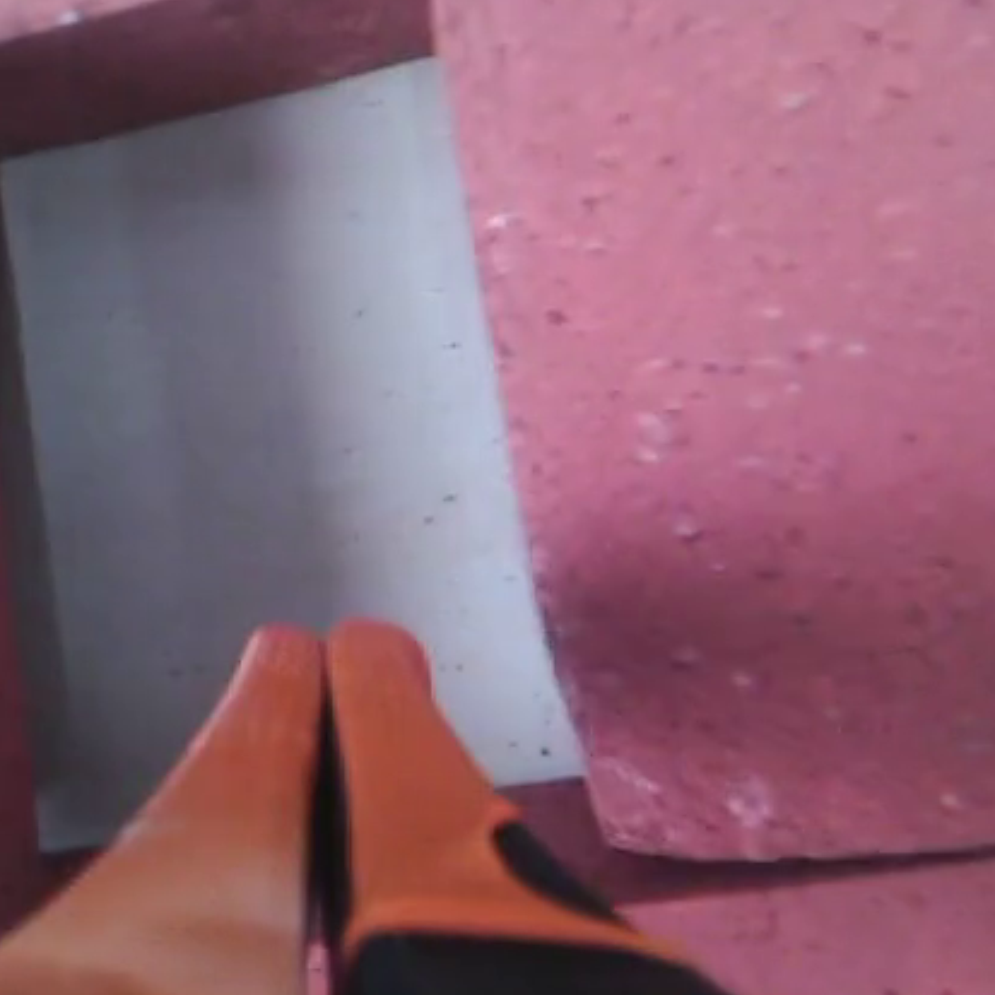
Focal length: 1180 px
Camera view: the brick at (786, 133) left or right of the gripper? Right
In the tool frame, what's the up/down move from the current aim to the brick at (786, 133)? Up: 0.052 m
Does the TCP fall short of the brick at (786, 133) after 0.05 m along its heading? Answer yes or no. No
